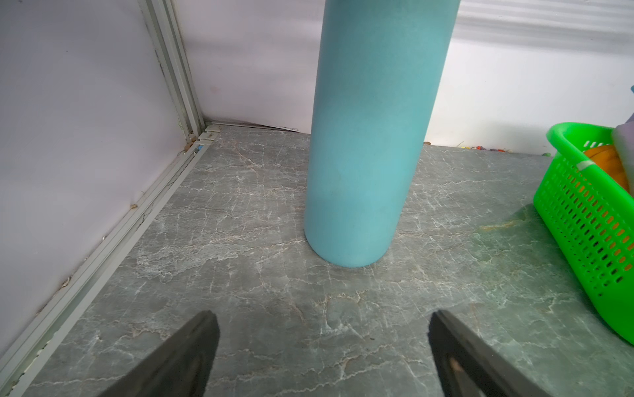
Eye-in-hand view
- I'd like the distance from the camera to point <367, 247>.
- 205 millimetres
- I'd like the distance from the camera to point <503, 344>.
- 190 millimetres
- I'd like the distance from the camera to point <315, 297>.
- 206 millimetres
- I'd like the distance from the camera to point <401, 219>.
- 283 millimetres
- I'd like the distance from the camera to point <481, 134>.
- 448 millimetres
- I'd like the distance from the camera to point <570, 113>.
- 427 millimetres
